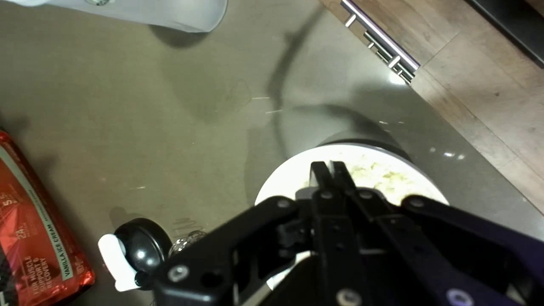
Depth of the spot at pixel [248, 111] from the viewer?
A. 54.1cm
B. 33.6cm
B
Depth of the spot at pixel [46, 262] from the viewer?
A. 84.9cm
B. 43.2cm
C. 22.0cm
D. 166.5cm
B
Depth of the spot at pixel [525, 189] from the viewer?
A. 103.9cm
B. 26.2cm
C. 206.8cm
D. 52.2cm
A
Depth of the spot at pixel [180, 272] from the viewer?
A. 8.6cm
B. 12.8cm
A
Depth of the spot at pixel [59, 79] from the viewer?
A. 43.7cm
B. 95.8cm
A
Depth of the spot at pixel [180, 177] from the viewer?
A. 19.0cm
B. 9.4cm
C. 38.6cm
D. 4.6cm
C
